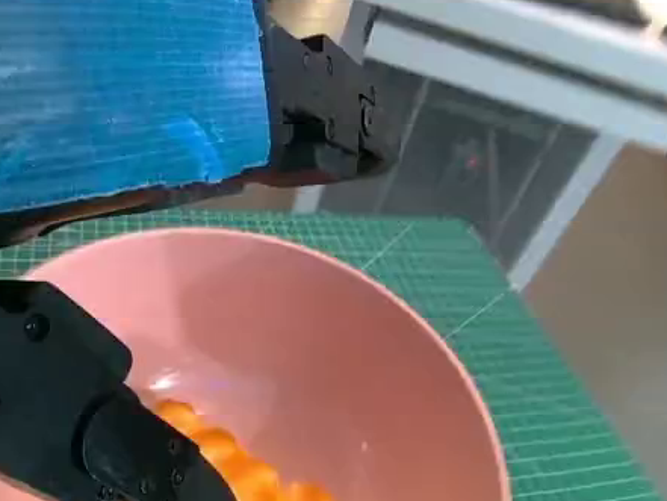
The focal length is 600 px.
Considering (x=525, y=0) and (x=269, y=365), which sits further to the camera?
(x=525, y=0)

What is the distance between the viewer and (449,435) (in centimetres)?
24.4

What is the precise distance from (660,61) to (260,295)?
2.797 feet

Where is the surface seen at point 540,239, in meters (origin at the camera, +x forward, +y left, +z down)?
(1.408, -0.470, -0.023)

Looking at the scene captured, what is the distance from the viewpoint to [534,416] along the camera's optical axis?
369 millimetres

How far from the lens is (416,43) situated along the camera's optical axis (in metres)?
0.955

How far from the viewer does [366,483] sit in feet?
0.868

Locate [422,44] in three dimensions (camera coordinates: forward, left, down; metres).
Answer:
(0.954, -0.137, -0.320)

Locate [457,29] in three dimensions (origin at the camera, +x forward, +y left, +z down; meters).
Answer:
(0.943, -0.188, -0.338)

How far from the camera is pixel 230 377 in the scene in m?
0.293

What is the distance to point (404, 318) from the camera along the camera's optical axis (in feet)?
0.875

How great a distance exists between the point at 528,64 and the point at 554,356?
0.687 m

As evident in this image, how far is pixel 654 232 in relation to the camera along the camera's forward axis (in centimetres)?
197.9

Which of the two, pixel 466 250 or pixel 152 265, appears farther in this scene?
pixel 466 250

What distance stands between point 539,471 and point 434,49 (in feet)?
2.489

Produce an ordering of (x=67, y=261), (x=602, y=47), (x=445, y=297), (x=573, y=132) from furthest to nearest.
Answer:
(x=573, y=132)
(x=602, y=47)
(x=445, y=297)
(x=67, y=261)

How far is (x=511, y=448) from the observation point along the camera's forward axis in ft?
1.130

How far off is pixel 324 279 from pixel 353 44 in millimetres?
774

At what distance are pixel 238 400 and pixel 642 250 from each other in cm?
186.0

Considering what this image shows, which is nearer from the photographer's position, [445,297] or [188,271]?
[188,271]

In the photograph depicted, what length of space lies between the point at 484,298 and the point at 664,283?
1546 millimetres

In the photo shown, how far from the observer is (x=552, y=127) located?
128.4 centimetres

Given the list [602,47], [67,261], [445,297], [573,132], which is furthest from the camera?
[573,132]
